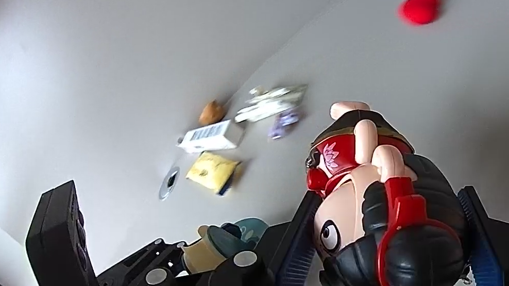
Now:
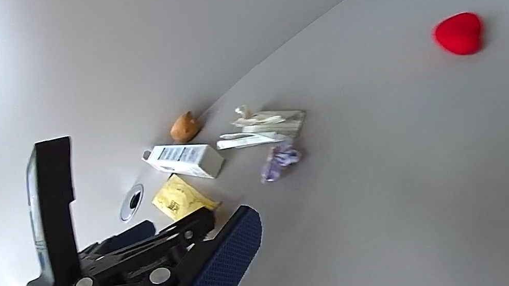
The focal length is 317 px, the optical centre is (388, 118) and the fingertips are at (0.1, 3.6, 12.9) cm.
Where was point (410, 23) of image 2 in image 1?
[383, 5]
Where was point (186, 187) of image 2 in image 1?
[214, 157]
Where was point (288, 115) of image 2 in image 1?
[291, 88]
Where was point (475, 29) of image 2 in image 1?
[432, 2]
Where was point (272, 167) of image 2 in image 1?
[277, 127]
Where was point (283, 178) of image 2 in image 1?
[287, 135]
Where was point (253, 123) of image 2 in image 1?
[264, 98]
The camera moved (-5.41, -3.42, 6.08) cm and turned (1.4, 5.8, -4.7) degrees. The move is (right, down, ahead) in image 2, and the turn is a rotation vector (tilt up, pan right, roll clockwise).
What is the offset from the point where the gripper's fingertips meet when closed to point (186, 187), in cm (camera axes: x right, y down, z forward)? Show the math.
Match in image 1: (214, 157)
Lens distortion: too large to triangulate
Estimated depth ≈ 27.2 cm
Right of the camera ≈ -20.7 cm
Down from the camera ≈ 7.1 cm
From the fingertips = (right, down, depth) - fingertips = (-20.7, 7.1, 27.2) - (0.1, 3.6, 12.9) = (-20.8, 3.5, 14.3) cm
Would closing now pinch that exact spot? no
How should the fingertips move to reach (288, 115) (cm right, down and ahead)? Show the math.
Match in image 1: (291, 88)
Lens distortion: small
With the camera's turn undone = (291, 88) rotated by (-1.4, -5.8, 4.7) degrees = (258, 85)
Parallax in x = 258 - 288 = -30 px
Pixels from centre = 258 - 388 = -130 px
Depth = (focal length * move right - pixels from centre * move ahead) / parallax = (317 * (-5.41) - (-130) * 6.08) / (-30) = (-1714.97 - (-790.4)) / (-30) = -924.57 / (-30) = 30.8 cm
Right of the camera ≈ -10.1 cm
Down from the camera ≈ -0.3 cm
From the fingertips = (right, down, depth) - fingertips = (-10.1, -0.3, 30.8) - (0.1, 3.6, 12.9) = (-10.2, -3.9, 17.9) cm
Would closing now pinch that exact spot? no
